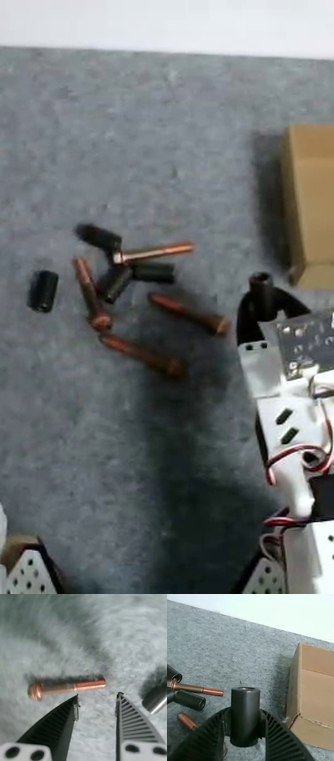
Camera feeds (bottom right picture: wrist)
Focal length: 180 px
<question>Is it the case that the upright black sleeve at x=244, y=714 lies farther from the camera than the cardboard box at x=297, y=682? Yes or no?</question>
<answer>No.</answer>
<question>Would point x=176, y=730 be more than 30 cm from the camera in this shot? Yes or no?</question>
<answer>No.</answer>
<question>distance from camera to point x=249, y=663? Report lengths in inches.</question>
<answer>Somewhere near 12.6 in.</answer>
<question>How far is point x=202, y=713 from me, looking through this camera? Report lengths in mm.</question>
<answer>About 229 mm from the camera.</answer>
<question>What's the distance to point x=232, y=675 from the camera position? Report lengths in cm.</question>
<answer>28.9 cm.</answer>
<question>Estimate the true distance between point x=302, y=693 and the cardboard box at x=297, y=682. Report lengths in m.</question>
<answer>It comes to 0.067 m.</answer>
